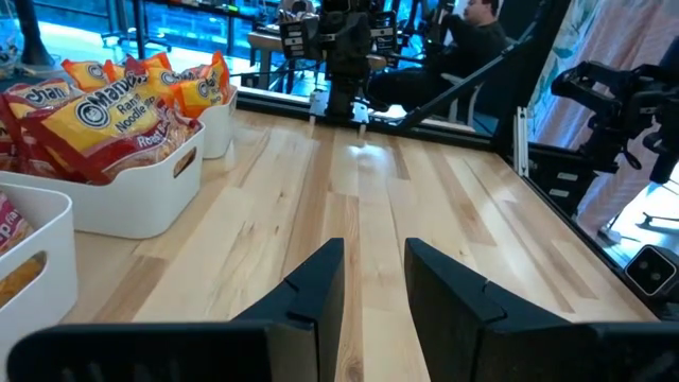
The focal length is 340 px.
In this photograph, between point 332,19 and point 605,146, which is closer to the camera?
point 332,19

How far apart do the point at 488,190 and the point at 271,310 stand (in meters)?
0.579

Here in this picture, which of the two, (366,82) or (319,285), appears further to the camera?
(366,82)

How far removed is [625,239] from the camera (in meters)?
2.508

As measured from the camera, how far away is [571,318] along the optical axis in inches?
13.24

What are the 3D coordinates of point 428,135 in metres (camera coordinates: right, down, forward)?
(0.185, -0.130, 0.751)

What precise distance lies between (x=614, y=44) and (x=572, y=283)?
2600mm

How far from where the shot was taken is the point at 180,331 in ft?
0.115

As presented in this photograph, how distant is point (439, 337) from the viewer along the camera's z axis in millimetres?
78

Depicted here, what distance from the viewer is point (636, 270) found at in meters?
0.391

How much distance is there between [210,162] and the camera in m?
0.492

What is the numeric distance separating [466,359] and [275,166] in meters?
0.480

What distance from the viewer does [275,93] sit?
0.790 m

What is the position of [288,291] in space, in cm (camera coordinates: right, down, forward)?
(-1.1, 2.0, 7.0)

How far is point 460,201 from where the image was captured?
1.720 feet

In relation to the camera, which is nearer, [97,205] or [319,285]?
[319,285]

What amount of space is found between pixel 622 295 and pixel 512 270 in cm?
12.4

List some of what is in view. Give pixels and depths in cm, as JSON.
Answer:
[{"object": "table", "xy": [424, 212], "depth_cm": 47.5}]
